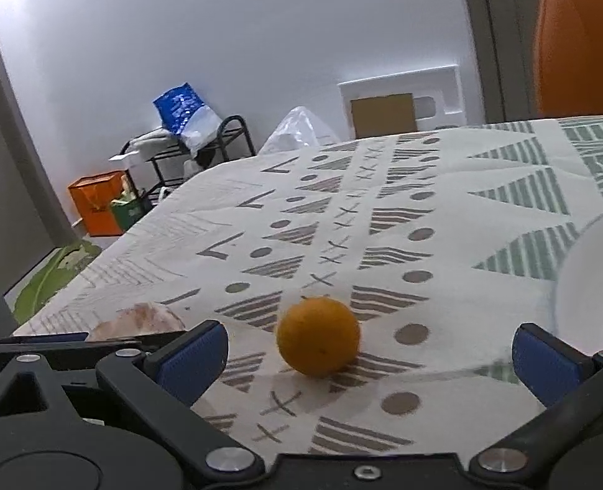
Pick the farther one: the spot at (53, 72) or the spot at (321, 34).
spot at (53, 72)
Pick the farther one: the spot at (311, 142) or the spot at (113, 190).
spot at (113, 190)
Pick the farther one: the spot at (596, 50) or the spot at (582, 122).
spot at (596, 50)
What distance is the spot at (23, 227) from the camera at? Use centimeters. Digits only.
249
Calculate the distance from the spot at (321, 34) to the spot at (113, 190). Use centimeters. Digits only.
141
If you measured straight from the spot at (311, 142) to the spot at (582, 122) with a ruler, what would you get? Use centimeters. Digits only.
134
